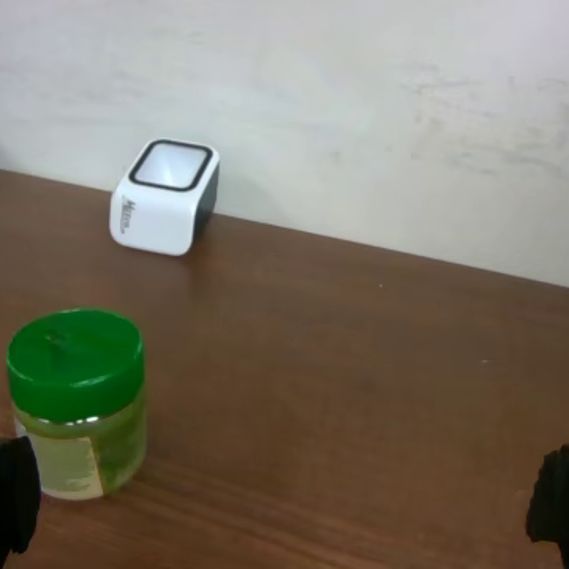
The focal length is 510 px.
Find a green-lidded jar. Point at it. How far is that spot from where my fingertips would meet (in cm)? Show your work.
Where the fingertips would meet: pixel (278, 471), depth ≈ 9.5 cm
Green-lidded jar: pixel (75, 353), depth ≈ 25.5 cm
Ahead = object depth - fingertip depth = 25.5 - 9.5 = 16.0 cm
Right of the fingertips ≈ -10.2 cm
Down from the fingertips ≈ 0.0 cm
Distance = sqrt(ahead^2 + right^2 + down^2) = sqrt(16.0^2 + (-10.2)^2 + 0.0^2) = 19.0 cm
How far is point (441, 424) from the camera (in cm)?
36.8
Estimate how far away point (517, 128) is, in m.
0.530
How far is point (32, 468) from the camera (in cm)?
10.0
